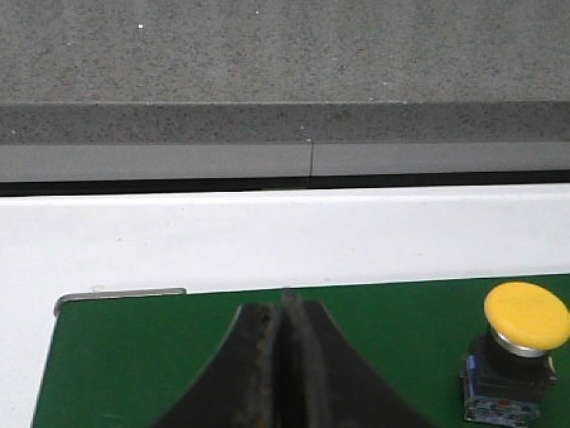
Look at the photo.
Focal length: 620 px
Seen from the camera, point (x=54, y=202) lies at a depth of 556 mm.
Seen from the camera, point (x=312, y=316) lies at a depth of 110 mm.
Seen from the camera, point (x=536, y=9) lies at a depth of 684 mm.
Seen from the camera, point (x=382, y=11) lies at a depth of 668 mm.
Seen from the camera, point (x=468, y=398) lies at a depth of 317 mm.
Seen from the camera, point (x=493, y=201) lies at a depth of 579 mm.
